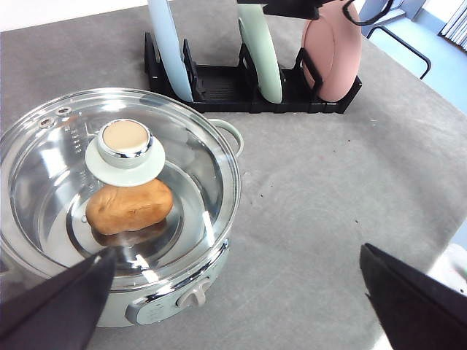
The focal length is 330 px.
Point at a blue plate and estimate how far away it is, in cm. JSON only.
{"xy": [169, 47], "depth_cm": 47.3}
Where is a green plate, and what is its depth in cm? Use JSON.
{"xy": [262, 51], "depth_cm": 51.6}
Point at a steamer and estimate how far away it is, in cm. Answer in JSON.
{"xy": [120, 211], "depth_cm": 36.2}
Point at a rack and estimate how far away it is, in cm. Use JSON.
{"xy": [248, 83], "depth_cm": 65.9}
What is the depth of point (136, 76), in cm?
63.3
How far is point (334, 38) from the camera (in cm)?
57.8
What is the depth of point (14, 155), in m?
0.323
